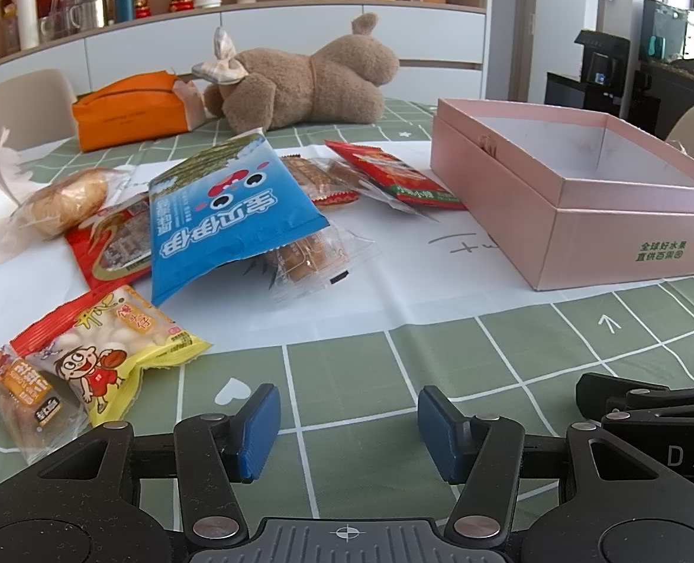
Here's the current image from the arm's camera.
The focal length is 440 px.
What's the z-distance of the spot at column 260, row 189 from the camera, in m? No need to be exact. 0.23
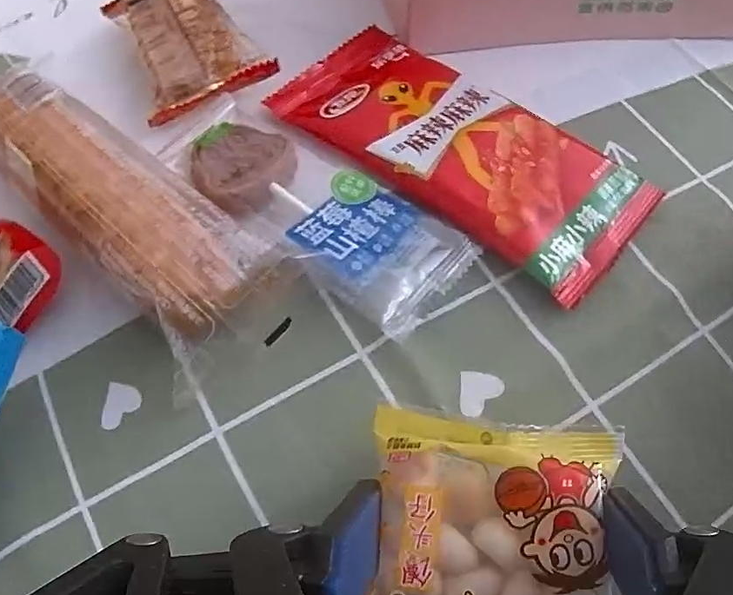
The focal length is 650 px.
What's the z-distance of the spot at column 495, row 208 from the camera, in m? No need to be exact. 0.21
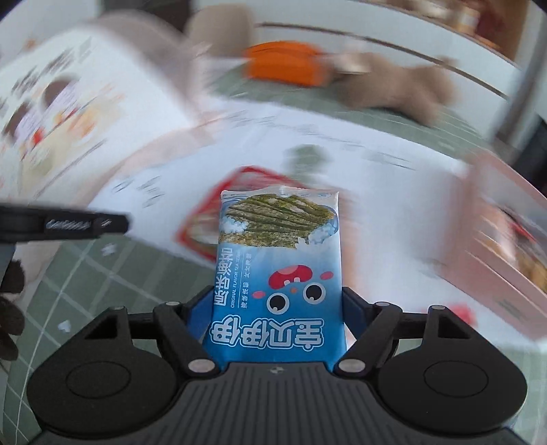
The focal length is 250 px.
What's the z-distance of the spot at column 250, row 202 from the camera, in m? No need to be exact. 0.15
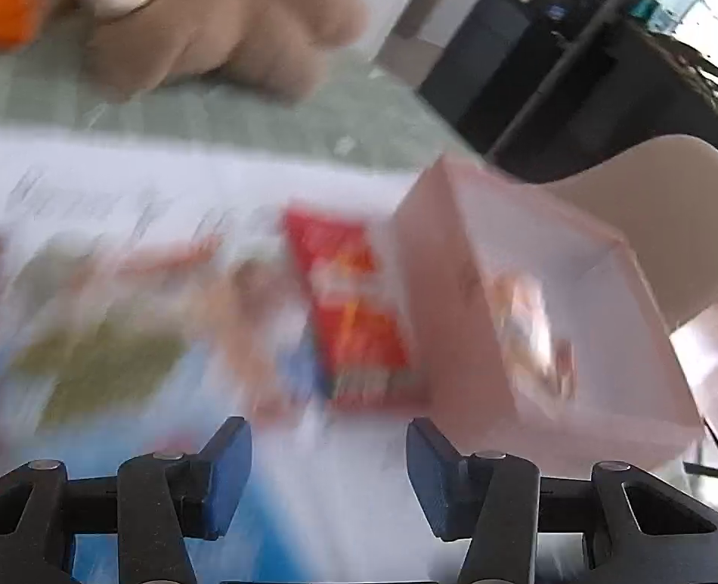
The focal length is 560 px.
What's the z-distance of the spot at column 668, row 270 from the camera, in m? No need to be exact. 0.95
